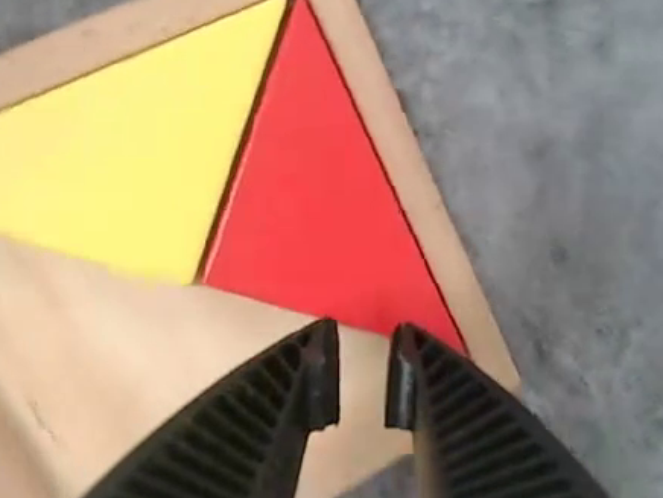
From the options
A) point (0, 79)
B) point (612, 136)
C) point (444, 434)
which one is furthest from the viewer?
point (612, 136)

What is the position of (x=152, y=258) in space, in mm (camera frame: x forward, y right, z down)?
(154, -39, 2)

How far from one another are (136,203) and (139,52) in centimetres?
3.2

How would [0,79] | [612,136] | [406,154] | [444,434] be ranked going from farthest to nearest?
[612,136], [406,154], [0,79], [444,434]

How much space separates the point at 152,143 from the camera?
0.15 metres

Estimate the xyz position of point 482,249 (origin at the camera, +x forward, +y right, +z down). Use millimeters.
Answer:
(182, 41, 0)

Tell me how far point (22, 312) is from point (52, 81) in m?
0.05

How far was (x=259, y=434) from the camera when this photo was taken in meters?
0.10

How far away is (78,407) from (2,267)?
36 mm

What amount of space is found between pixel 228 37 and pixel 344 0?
2.8cm

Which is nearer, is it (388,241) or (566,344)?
(388,241)

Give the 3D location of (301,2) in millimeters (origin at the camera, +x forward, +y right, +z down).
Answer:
(156, -7, -56)

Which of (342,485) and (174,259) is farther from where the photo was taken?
(342,485)

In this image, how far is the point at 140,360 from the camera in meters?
0.17

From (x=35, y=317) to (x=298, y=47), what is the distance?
0.276 ft

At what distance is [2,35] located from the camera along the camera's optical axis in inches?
6.01

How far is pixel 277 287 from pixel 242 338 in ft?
0.06

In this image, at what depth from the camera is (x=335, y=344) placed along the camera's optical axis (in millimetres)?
132

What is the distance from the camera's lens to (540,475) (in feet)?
0.30

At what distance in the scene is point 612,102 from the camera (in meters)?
0.19

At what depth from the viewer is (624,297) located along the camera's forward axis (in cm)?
19.3

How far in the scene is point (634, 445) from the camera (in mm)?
198

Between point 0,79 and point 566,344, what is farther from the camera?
point 566,344
